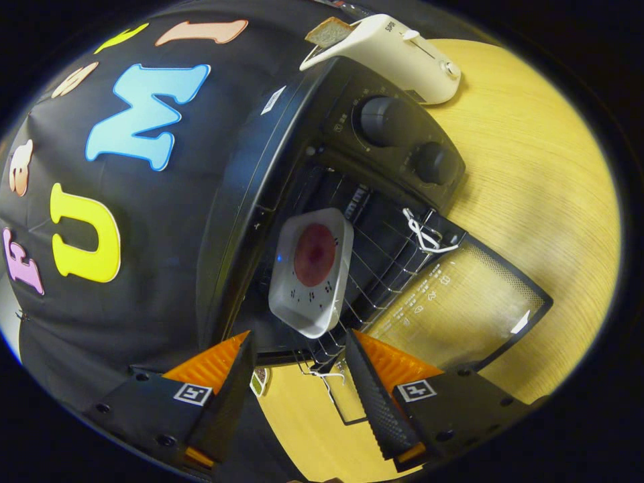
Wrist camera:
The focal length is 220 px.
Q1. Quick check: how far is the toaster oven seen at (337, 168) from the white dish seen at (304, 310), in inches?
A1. 7.3 inches

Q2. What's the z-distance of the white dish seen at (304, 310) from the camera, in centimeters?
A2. 23.8 centimeters

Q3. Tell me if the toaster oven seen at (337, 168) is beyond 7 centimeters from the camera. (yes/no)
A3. yes

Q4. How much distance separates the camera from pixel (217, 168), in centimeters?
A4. 47.5 centimeters

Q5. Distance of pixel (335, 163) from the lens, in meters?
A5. 0.117 meters

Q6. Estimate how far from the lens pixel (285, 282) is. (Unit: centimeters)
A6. 28.5 centimeters

